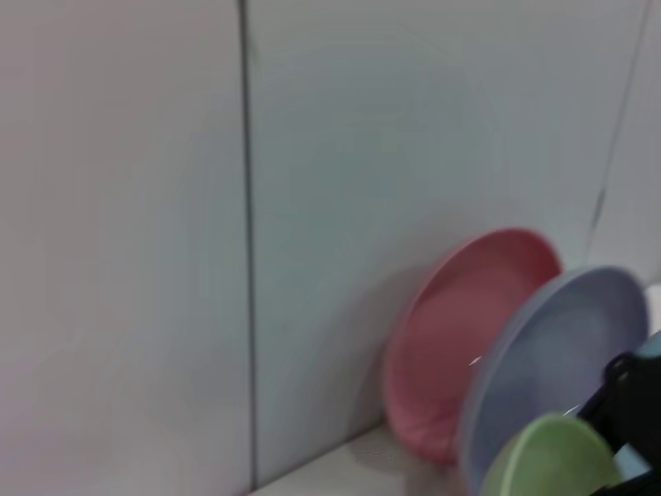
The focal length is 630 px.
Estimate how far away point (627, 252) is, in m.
0.74
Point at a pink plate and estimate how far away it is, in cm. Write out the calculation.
Pixel: (480, 283)
Edge pixels: (400, 439), (517, 229)
Apparent span = sqrt((517 - 400)^2 + (439 - 229)^2) = 240 px
Actual span: about 18.2 cm
Depth = focal length * actual span / apparent span = 630 * 18.2 / 240 = 47.8 cm
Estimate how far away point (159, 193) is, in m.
0.35
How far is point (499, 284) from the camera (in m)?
0.52
